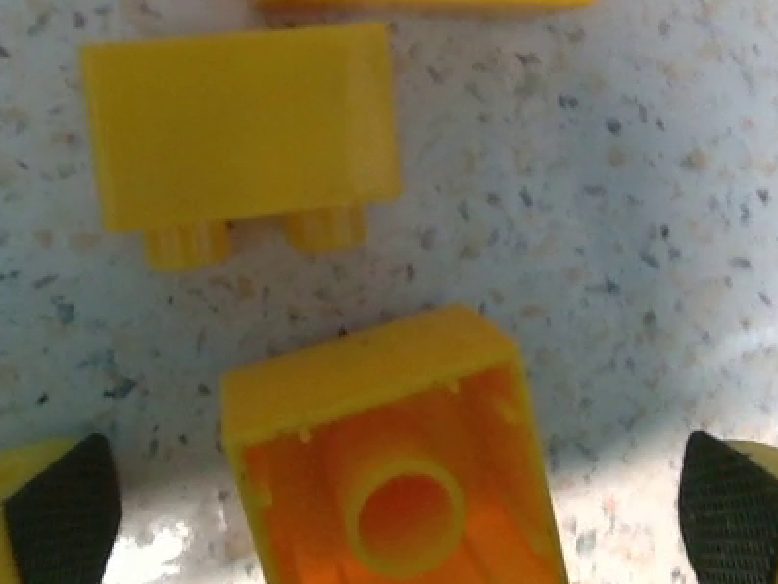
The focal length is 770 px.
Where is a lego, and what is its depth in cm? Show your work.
Position in the image: (381, 443)
Opposite edges: (254, 537), (537, 451)
Size in pixels = √((537 − 254)² + (537 − 451)²) = 296 px
True size ≈ 3.1 cm
Distance from the camera = focal length × true size ÷ size in pixels = 770 × 3.1 ÷ 296 = 8.1 cm
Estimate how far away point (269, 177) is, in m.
0.080
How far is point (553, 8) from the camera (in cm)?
8.9
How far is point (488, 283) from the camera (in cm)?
10.4
